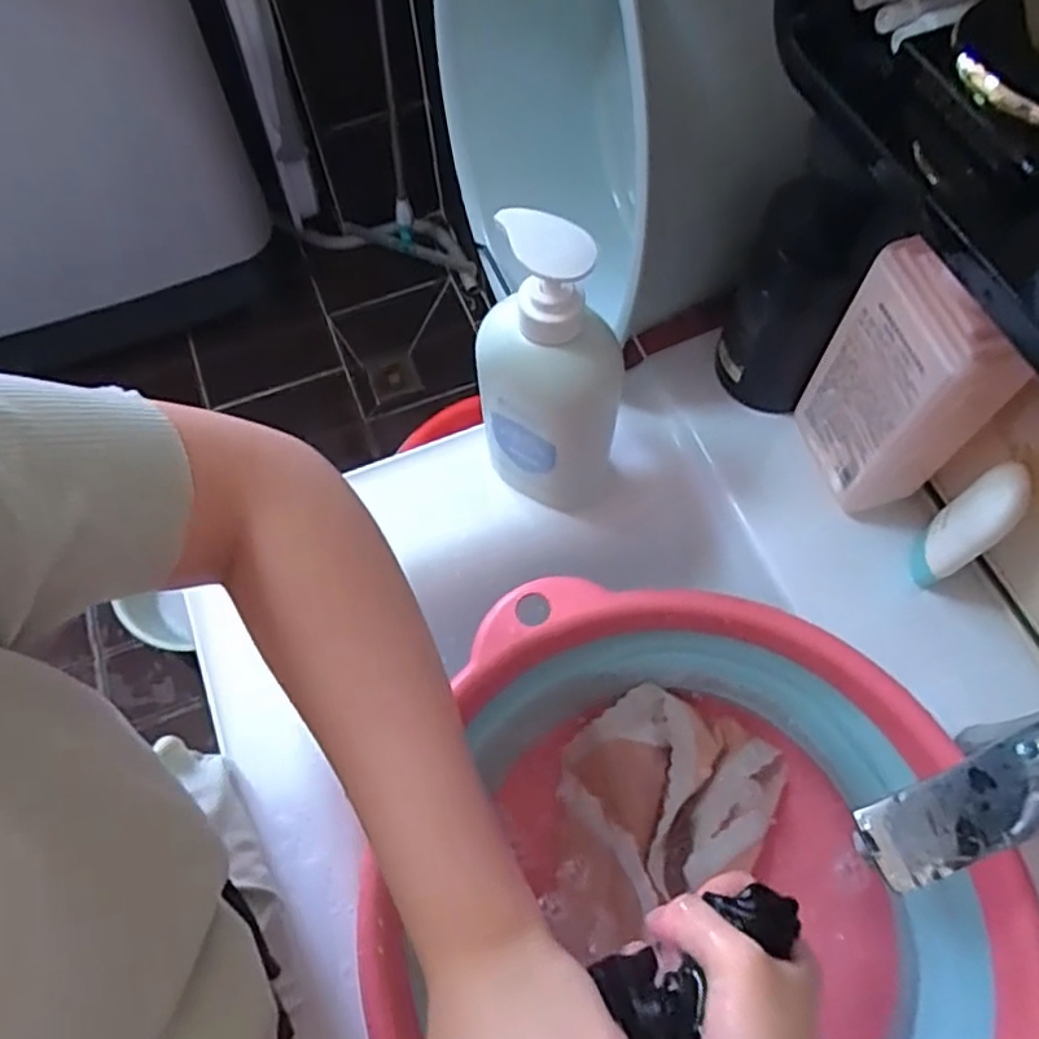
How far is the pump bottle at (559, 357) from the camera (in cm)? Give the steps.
Endpoints: (547, 212), (547, 507)
Physical size ≈ 17.7 cm
Apparent size = 507 - 212 = 295 px
Focal length ≈ 750 px
Distance = focal length · physical size / apparent size = 750 · 17.7 / 295 = 45.0 cm
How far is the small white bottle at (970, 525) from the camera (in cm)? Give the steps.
Endpoints: (911, 575), (1029, 475)
Physical size ≈ 9.3 cm
Apparent size = √((1029 - 911)² + (575 - 475)²) = 155 px
Distance = focal length · physical size / apparent size = 750 · 9.3 / 155 = 45.0 cm
